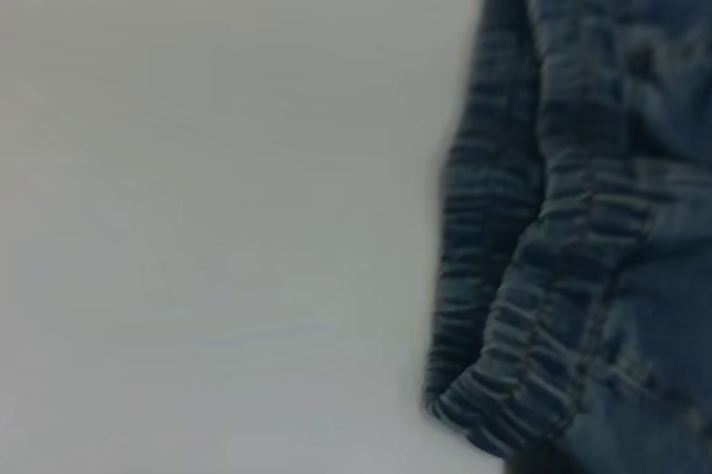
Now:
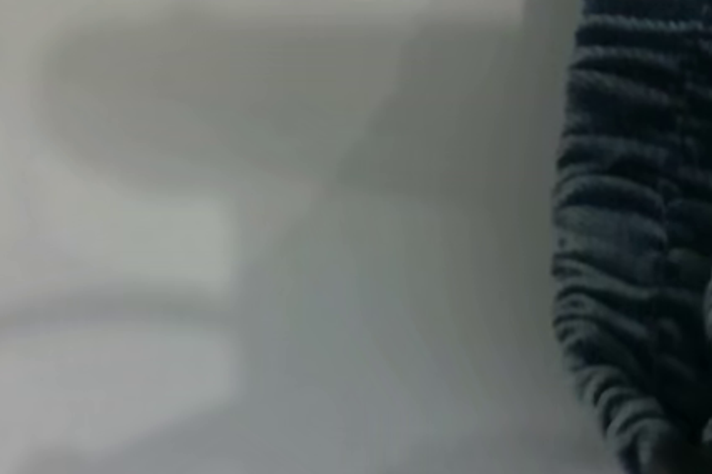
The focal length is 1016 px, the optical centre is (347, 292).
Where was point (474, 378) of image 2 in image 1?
[405, 359]
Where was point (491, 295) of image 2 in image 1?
[408, 320]
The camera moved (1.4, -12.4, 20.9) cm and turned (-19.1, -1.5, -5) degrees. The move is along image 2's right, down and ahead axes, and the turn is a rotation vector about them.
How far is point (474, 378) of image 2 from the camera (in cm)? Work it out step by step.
Match in image 1: (405, 359)
Lens distortion: small
With the camera's turn undone = (405, 359) rotated by (19.1, 1.5, 5) degrees = (443, 20)
Disparity in y = 20 - 378 = -358 px
Pixels from centre = 20 - 292 = -272 px
Depth = (focal length · move down - pixels from centre · move ahead) / disparity = (1016 · (-12.4) - (-272) · 20.9) / (-358) = (-12598.4 - (-5684.8)) / (-358) = -6913.6 / (-358) = 19.3 cm
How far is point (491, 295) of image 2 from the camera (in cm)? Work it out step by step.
Match in image 1: (408, 320)
Lens distortion: small
With the camera's turn undone = (408, 320) rotated by (19.1, 1.5, 5) degrees = (451, -22)
Disparity in y = -22 - 295 = -317 px
Pixels from centre = -22 - 292 = -314 px
Depth = (focal length · move down - pixels from centre · move ahead) / disparity = (1016 · (-12.4) - (-314) · 20.9) / (-317) = (-12598.4 - (-6562.6)) / (-317) = -6035.8 / (-317) = 19.0 cm
